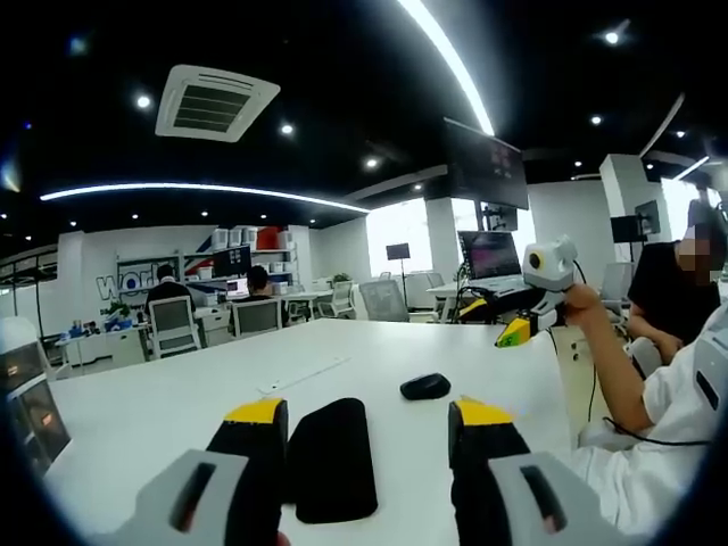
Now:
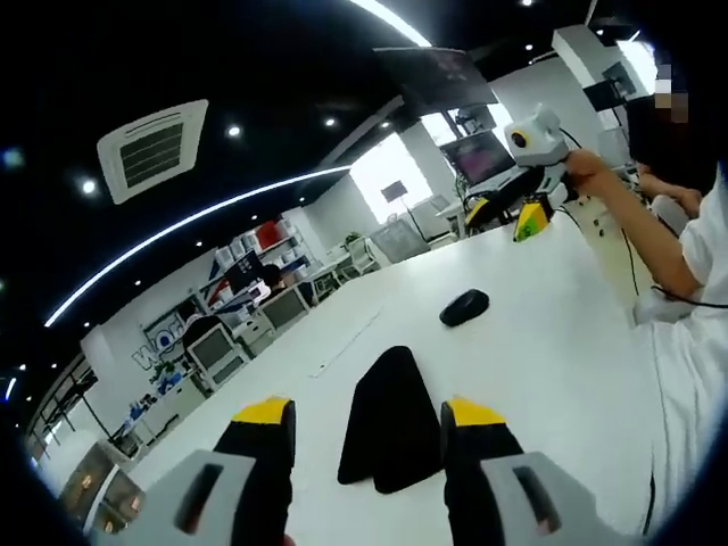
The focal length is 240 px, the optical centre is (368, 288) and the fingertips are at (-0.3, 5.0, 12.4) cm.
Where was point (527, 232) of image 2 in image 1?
[508, 342]
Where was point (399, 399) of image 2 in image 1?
[342, 447]
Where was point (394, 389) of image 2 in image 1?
[340, 437]
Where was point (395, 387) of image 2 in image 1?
[341, 436]
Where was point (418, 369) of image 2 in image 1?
[367, 427]
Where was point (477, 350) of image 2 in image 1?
[425, 429]
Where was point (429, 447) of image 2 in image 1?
[360, 498]
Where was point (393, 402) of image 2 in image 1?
[335, 447]
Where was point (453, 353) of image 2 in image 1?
[402, 424]
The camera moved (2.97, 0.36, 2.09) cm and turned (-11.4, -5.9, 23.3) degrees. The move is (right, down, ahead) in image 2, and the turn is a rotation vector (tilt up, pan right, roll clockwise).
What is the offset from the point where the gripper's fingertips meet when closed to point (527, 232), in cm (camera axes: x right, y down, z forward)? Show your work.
Match in image 1: (508, 342)
Lens distortion: too large to triangulate
Depth ≈ 22.8 cm
Right of the camera ≈ 18.4 cm
Down from the camera ≈ -6.5 cm
Offset = (right, down, depth) - fingertips = (18.4, -6.5, 22.8) - (-0.3, 5.0, 12.4) = (18.7, -11.5, 10.4) cm
If I closed now, would that point be between the fingertips? no
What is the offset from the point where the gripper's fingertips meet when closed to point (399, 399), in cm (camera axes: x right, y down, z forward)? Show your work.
Match in image 1: (342, 447)
Lens distortion: too large to triangulate
Depth ≈ 30.2 cm
Right of the camera ≈ 4.3 cm
Down from the camera ≈ 15.2 cm
Offset = (right, down, depth) - fingertips = (4.3, 15.2, 30.2) - (-0.3, 5.0, 12.4) = (4.6, 10.2, 17.8) cm
If I closed now, would that point be between the fingertips? no
